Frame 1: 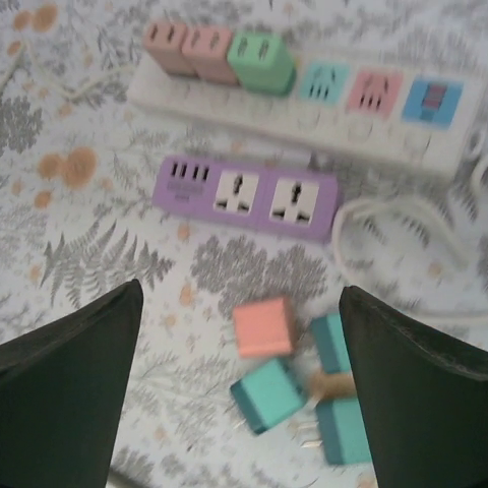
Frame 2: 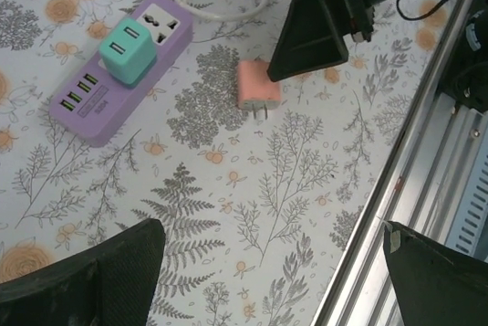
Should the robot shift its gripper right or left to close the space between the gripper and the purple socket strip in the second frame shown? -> left
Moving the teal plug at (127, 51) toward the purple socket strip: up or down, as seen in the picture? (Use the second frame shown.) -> down
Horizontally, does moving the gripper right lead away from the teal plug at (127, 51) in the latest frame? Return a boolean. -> True
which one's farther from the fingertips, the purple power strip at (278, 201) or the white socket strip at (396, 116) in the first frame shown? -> white socket strip
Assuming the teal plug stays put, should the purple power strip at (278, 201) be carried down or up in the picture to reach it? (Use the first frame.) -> up
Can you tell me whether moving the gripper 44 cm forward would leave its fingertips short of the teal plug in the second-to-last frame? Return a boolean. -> False
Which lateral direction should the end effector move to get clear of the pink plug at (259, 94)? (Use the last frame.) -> right
